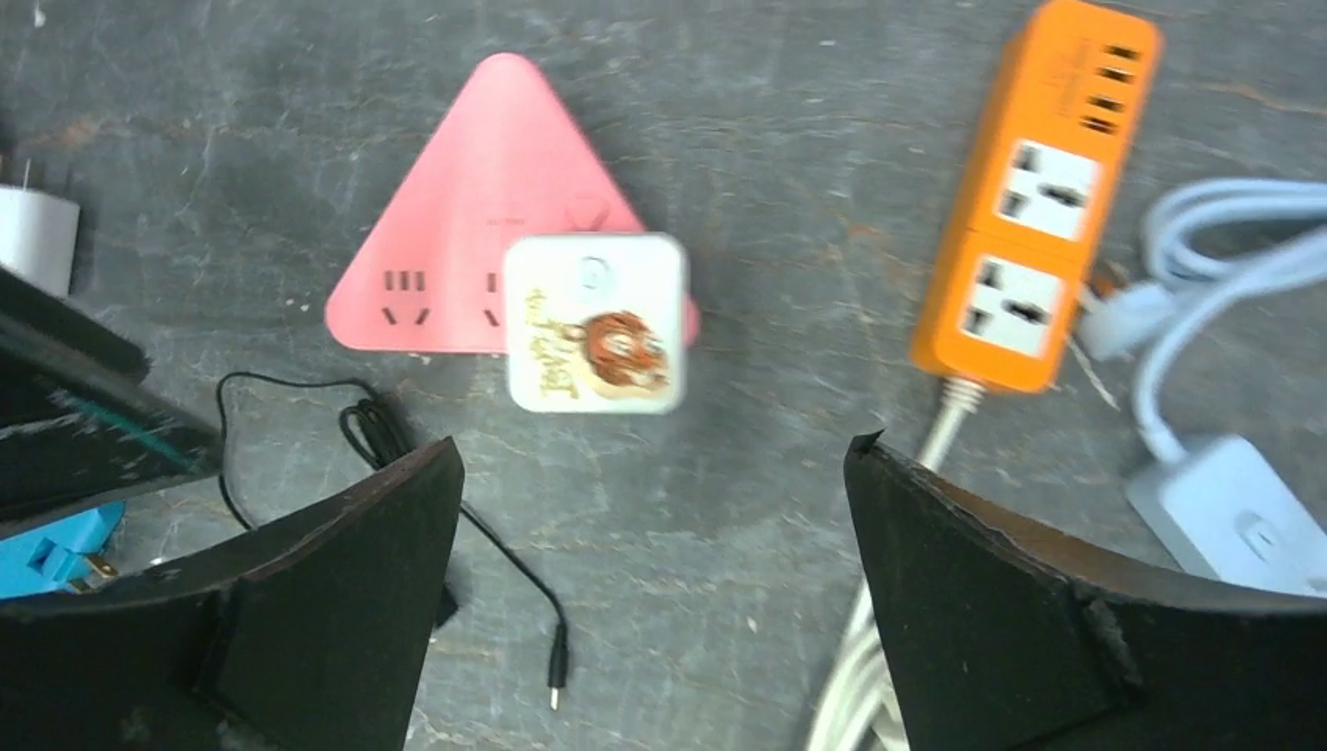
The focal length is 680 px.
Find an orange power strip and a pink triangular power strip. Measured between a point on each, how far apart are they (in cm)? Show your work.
Orange power strip: pixel (1061, 116), depth ≈ 27.0 cm
Pink triangular power strip: pixel (509, 180), depth ≈ 26.0 cm
Gap in the image plane ≈ 22.2 cm
Depth gap = 27.0 − 26.0 = 1.0 cm
Total distance = √(gap in the image plane² + depth gap²) = √(22.2² + 1.0²) = 22.2 cm
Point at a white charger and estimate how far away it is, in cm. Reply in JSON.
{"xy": [39, 215], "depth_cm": 28.6}
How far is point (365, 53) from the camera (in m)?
0.307
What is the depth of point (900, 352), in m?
0.299
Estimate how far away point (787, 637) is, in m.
0.296
